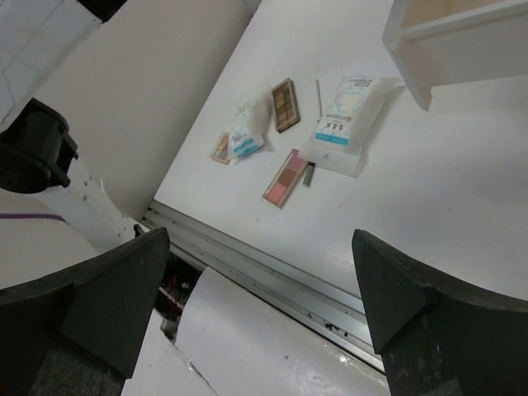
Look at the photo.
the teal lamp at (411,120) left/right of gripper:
Teal lamp not found.
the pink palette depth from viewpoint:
57.0 cm.
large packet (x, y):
(345,115)
